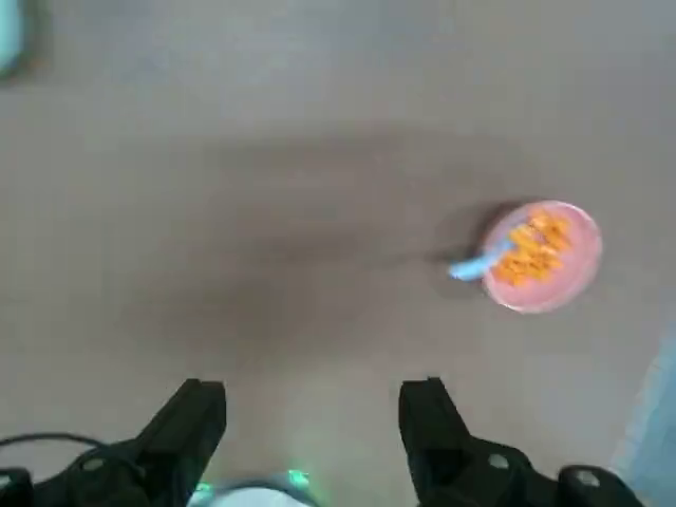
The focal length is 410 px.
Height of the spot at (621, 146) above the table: 0.000 meters
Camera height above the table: 0.436 meters
